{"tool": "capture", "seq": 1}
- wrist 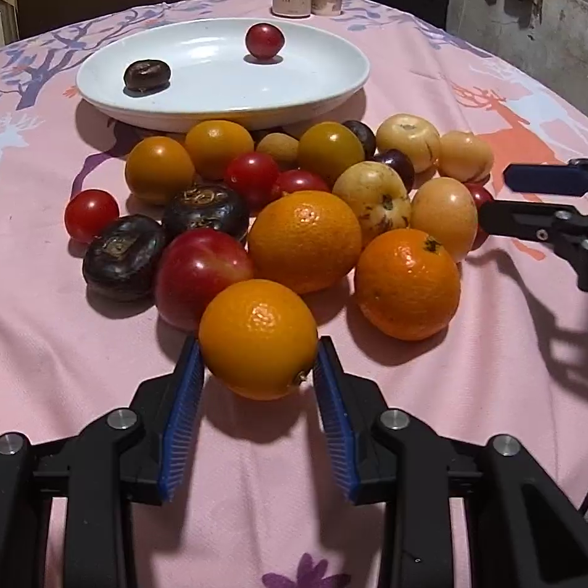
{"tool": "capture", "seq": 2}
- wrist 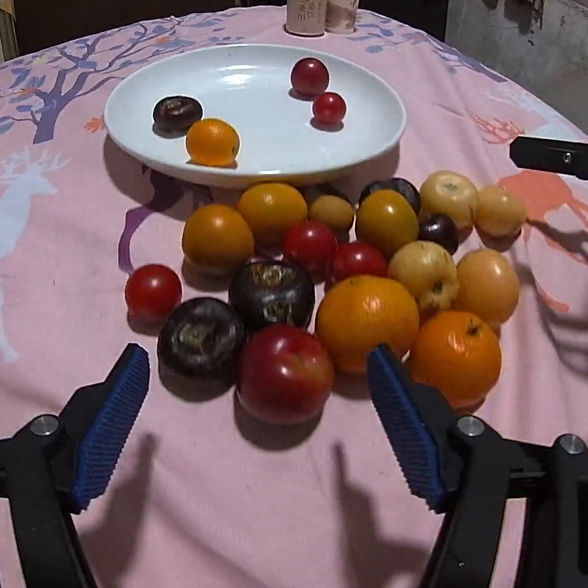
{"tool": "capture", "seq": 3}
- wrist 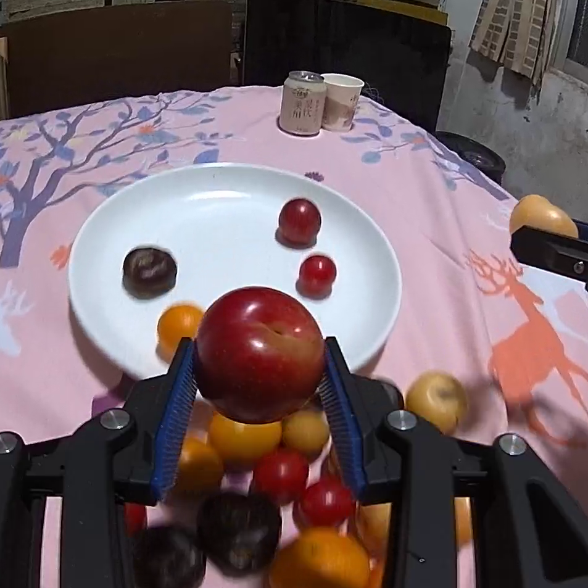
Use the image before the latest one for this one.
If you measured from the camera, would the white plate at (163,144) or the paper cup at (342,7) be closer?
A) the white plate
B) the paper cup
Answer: A
